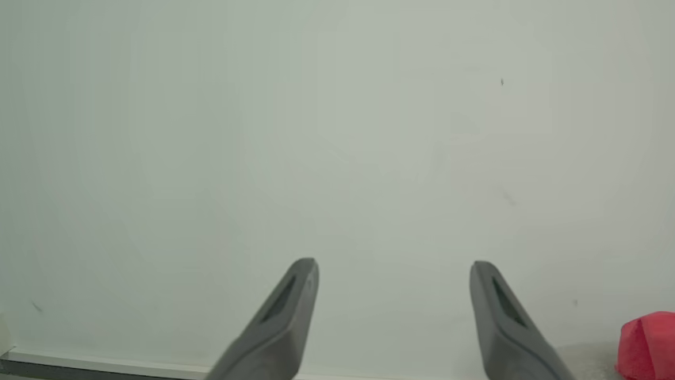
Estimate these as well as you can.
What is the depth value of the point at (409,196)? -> Approximately 592 mm.
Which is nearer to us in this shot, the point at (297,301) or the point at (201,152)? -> The point at (297,301).
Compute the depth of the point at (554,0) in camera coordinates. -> Approximately 487 mm.
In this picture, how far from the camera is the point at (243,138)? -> Approximately 636 mm.
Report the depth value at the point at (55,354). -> Approximately 853 mm.
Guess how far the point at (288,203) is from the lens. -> Approximately 645 mm.
